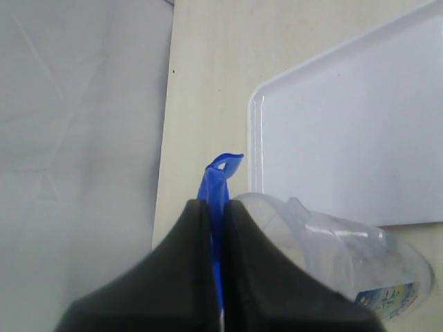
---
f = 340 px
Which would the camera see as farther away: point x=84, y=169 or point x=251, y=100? Looks like point x=84, y=169.
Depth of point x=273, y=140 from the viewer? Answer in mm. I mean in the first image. Depth: 421 millimeters.
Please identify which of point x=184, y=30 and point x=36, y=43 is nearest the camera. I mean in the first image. That's point x=36, y=43.
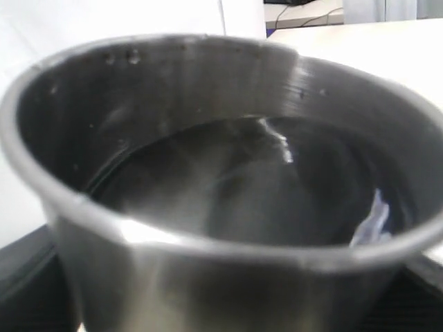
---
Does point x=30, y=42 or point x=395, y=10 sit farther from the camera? Point x=395, y=10 is farther.
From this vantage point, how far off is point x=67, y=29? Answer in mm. Roughly 433 millimeters.
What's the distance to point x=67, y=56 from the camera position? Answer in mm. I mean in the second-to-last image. Close to 578 millimeters.
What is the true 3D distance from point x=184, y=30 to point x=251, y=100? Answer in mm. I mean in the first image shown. Somewhere around 298 millimeters.
